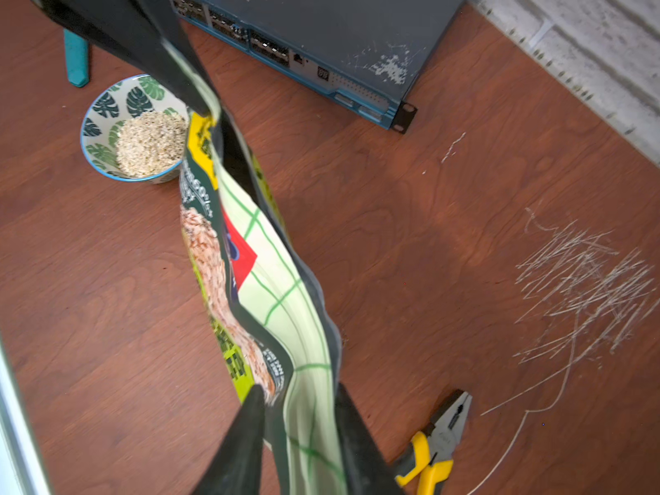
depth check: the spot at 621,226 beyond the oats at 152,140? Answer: yep
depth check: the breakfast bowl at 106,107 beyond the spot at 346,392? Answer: yep
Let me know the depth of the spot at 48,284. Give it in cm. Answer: about 26.6 cm
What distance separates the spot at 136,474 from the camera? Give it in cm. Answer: about 23.5 cm
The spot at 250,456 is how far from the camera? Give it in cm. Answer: about 6.4 cm
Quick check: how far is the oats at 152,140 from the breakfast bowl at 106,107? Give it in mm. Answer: about 58 mm
